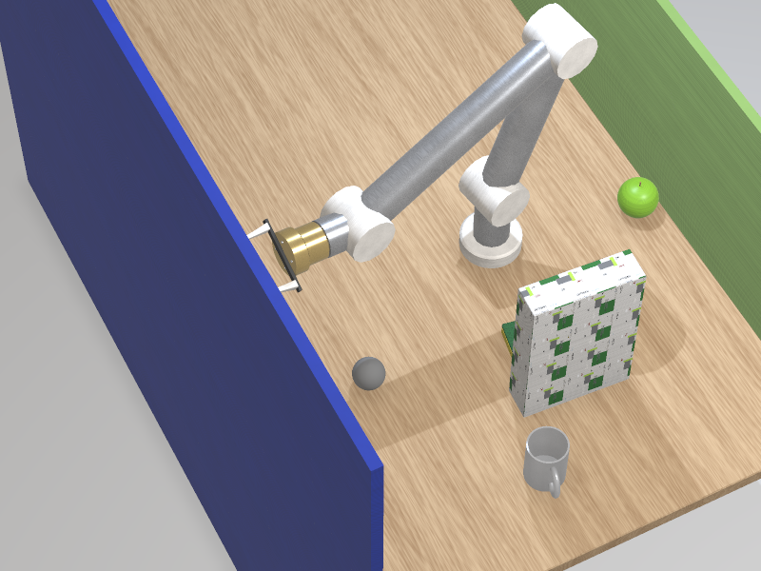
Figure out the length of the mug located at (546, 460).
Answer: About 0.3 ft, I think.
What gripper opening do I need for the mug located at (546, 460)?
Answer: roughly 0.2 ft
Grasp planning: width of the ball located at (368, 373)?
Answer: Approximately 0.2 ft.
